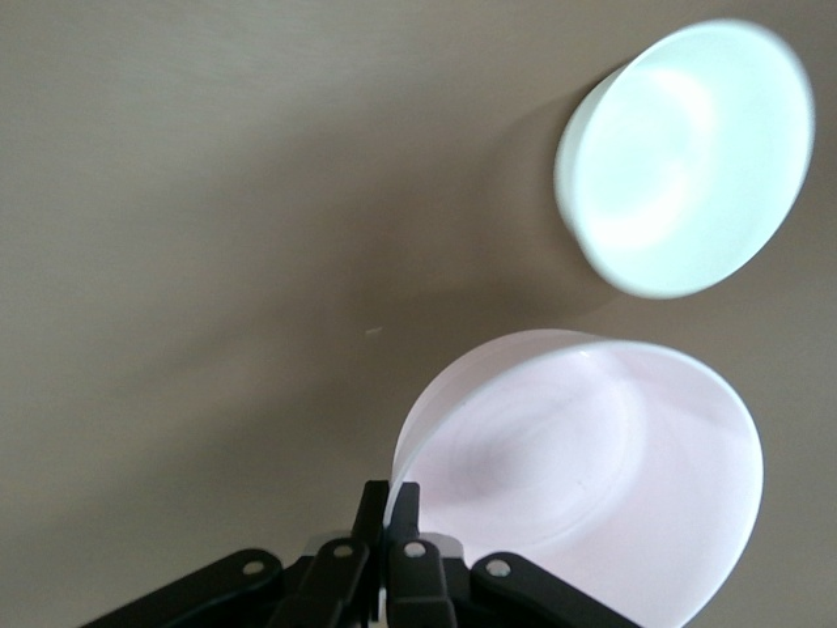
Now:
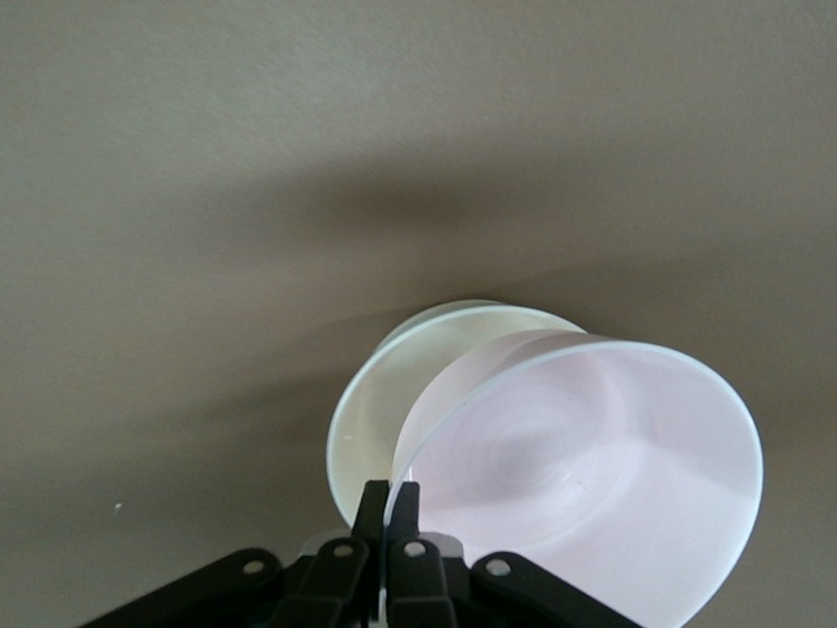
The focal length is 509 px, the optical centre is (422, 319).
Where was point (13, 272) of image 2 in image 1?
[266, 119]
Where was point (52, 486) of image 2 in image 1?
[318, 316]
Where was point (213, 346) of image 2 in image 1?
[432, 151]
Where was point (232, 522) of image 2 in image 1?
[462, 319]
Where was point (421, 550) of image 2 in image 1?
on the gripper
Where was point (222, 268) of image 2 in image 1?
[431, 75]
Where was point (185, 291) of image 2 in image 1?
[403, 103]
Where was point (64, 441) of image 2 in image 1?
[323, 271]
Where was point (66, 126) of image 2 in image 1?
out of view
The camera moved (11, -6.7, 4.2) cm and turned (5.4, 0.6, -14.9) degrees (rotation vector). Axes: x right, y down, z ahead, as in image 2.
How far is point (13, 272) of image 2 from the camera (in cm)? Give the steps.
Match in image 1: (266, 119)
Lens distortion: small
With the camera's turn undone = (266, 119) rotated by (-5.4, -0.6, 14.9) degrees = (315, 139)
Parallax in x = 315 - 13 = 302 px
Pixels from centre = 315 - 422 = -107 px
Depth = (focal length * move right - pixels from centre * move ahead) / parallax = (509 * 11 - (-107) * 4.2) / 302 = (5599 - (-449.4)) / 302 = 6048.4 / 302 = 20.0 cm
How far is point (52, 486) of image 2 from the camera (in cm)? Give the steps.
Match in image 1: (318, 316)
Lens distortion: small
With the camera's turn undone = (318, 316) rotated by (-5.4, -0.6, 14.9) degrees = (310, 336)
Parallax in x = 310 - 52 = 258 px
Pixels from centre = 310 - 422 = -112 px
Depth = (focal length * move right - pixels from centre * move ahead) / parallax = (509 * 11 - (-112) * 4.2) / 258 = (5599 - (-470.4)) / 258 = 6069.4 / 258 = 23.5 cm
